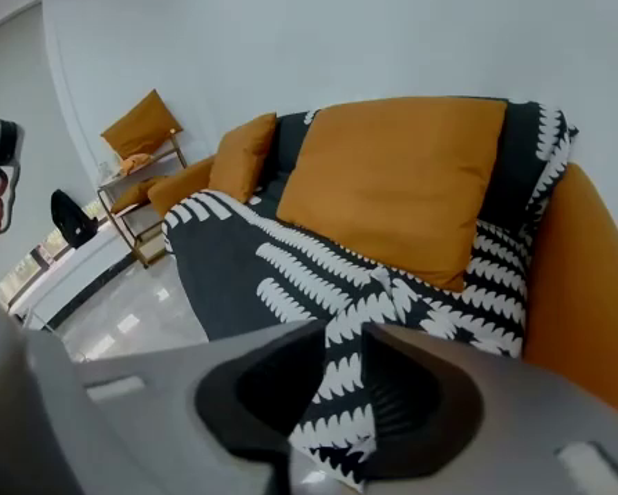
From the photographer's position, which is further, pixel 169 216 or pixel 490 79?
pixel 169 216

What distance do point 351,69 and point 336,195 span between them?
18.47 inches

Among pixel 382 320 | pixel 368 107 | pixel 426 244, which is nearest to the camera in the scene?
pixel 382 320

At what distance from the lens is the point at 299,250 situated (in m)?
0.498

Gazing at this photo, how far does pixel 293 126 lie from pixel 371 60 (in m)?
0.412

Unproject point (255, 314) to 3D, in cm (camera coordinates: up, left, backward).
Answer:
(-13.2, 10.7, -41.0)

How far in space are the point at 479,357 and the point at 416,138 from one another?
0.400 meters

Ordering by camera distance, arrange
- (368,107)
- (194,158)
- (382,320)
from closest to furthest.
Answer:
(382,320), (368,107), (194,158)

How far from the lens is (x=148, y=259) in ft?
5.180

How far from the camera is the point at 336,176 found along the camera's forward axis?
462 mm

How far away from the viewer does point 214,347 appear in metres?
0.079

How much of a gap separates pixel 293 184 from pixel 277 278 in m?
0.275

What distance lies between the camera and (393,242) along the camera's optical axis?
1.192 ft

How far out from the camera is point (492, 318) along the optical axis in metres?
0.243

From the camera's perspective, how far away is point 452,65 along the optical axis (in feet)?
1.063

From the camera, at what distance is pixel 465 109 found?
28.1 centimetres

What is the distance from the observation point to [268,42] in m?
0.666

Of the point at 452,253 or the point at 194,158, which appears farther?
the point at 194,158

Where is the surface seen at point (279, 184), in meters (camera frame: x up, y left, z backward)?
(0.275, 0.133, -0.895)

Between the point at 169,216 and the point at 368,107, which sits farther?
the point at 169,216

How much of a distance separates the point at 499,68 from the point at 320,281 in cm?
64.8

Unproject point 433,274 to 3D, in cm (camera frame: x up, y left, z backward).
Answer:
(-5.1, -20.8, -31.5)

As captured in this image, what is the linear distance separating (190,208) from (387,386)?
105.6 centimetres
